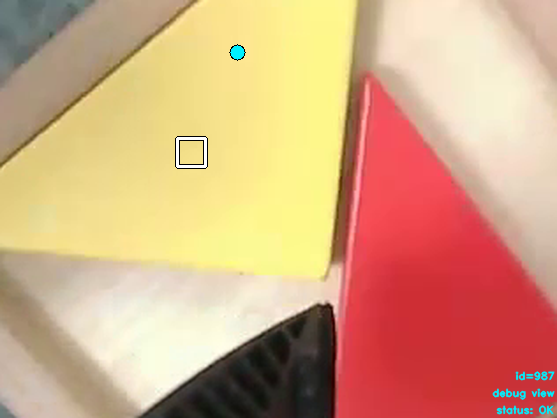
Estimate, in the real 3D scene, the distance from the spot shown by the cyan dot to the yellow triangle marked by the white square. 2 cm
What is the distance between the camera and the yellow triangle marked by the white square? 14 cm
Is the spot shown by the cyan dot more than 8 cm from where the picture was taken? yes
